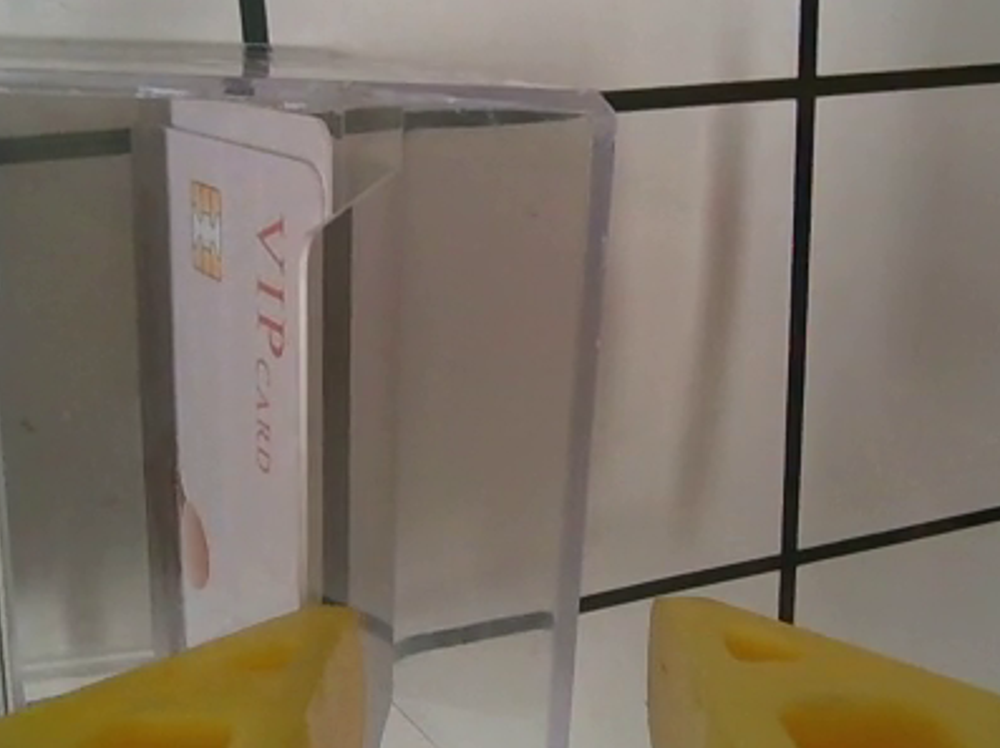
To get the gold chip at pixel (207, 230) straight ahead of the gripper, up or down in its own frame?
up
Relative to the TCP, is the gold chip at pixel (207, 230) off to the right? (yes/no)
no
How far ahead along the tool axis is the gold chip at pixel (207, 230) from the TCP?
approx. 4.2 cm
